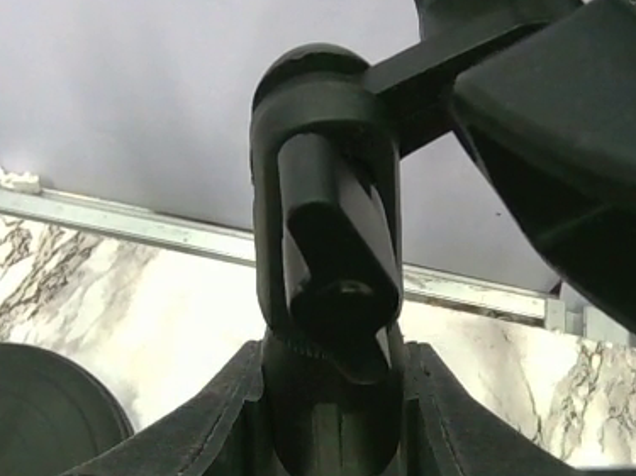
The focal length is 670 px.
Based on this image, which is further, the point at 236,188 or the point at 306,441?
the point at 236,188

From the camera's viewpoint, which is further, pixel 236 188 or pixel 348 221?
pixel 236 188

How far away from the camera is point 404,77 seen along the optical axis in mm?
97

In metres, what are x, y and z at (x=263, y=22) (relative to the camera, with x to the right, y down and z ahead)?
(-0.018, -0.071, 0.225)

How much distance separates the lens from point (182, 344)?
26.6 centimetres

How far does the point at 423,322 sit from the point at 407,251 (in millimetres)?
45

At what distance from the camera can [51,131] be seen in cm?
29.3

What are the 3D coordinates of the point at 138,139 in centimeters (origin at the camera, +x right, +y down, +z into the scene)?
(-7.5, -4.1, 28.6)

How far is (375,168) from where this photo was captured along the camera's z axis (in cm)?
9.7

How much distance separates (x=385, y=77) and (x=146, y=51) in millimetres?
168

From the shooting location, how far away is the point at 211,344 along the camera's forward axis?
26.6 cm

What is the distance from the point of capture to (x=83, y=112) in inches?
11.02

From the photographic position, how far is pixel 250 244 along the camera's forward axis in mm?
298

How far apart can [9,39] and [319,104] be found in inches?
7.99

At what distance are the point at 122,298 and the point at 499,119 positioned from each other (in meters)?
0.230

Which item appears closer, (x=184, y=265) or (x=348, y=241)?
(x=348, y=241)

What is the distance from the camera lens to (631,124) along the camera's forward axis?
2.33 inches

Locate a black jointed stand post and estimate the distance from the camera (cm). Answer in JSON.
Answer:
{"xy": [331, 253], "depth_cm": 8.8}
